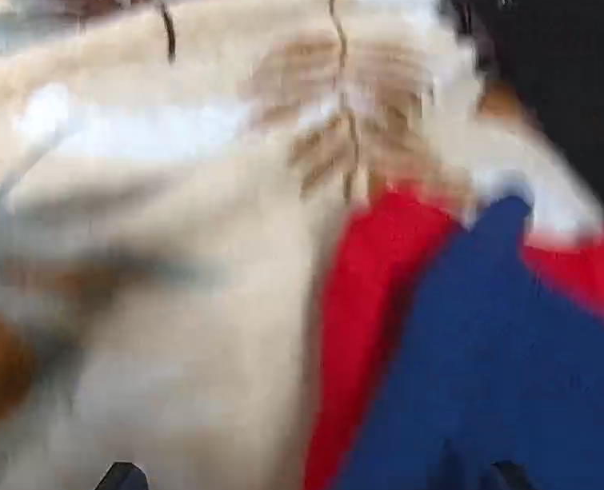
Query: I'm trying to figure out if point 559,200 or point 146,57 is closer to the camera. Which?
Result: Point 146,57
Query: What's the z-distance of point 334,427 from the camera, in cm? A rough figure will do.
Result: 13cm
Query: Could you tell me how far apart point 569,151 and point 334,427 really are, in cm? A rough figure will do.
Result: 24cm
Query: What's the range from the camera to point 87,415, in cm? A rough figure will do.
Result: 12cm
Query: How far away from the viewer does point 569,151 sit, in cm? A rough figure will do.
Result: 27cm
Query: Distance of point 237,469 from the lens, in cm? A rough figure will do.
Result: 13cm
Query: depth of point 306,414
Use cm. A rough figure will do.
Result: 15cm
